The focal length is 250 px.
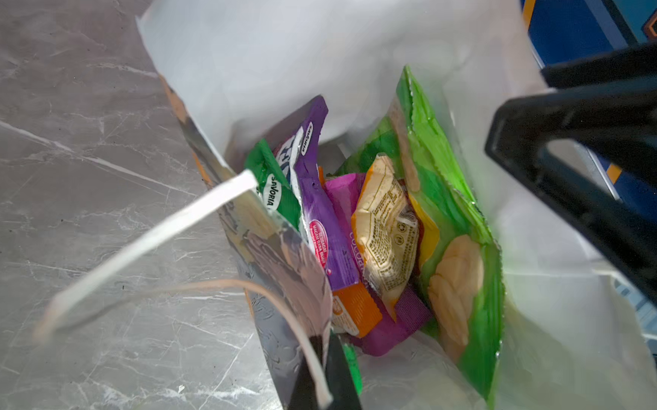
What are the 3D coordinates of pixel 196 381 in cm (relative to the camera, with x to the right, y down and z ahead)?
(-15.0, 18.8, 28.6)

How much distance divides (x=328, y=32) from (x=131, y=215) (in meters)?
0.31

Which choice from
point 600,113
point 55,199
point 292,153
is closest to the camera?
point 600,113

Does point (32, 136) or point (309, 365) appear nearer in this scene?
point (309, 365)

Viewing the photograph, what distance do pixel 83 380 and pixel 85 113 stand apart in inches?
11.30

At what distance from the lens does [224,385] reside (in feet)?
0.95

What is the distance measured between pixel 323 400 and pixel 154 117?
1.220 feet

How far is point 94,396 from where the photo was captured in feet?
0.87

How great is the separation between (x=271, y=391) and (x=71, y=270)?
0.857 feet

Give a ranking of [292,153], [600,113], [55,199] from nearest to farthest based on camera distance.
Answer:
[600,113], [292,153], [55,199]

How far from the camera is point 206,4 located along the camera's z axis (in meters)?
0.08

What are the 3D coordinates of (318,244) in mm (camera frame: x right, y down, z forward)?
(-6, 22, 153)

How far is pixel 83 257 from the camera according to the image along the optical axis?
283 mm

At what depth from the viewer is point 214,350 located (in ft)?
0.96

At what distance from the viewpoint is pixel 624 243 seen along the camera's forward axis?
0.202ft

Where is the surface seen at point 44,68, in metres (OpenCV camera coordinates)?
(-0.350, -0.158, 0.307)

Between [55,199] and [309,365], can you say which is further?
[55,199]

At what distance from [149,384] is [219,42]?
1.126 ft

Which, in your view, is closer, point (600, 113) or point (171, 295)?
point (600, 113)

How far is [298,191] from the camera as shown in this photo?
15.5cm

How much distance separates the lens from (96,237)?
289 millimetres

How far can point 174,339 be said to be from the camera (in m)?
0.29

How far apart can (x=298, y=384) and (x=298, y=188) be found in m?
0.10
